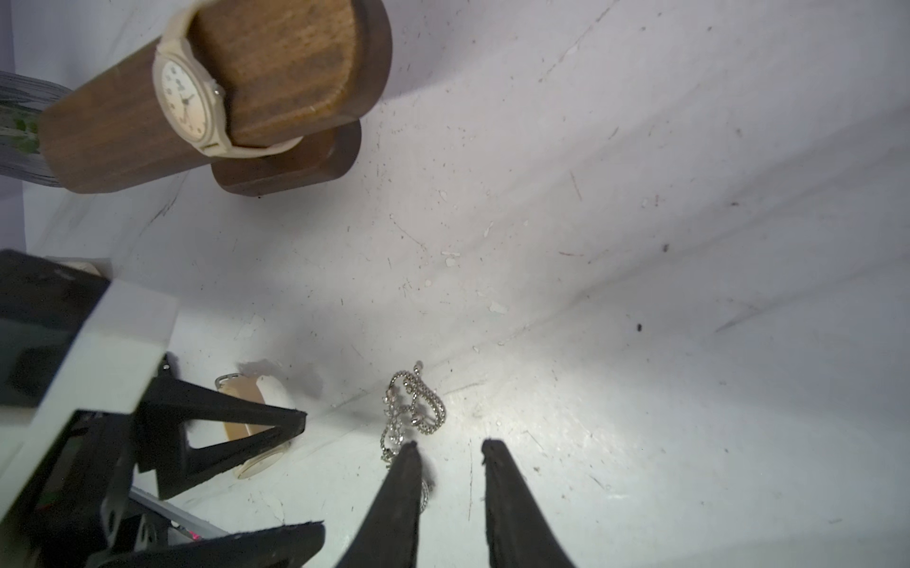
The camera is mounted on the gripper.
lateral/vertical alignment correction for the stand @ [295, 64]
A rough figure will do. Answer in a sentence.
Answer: Lining the jaws up with the stand @ [295, 64] requires a translation of 6cm to the left and 10cm up.
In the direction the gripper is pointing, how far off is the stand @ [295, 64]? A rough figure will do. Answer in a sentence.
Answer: The fingertips would draw even with the stand @ [295, 64] after a forward move of 7cm.
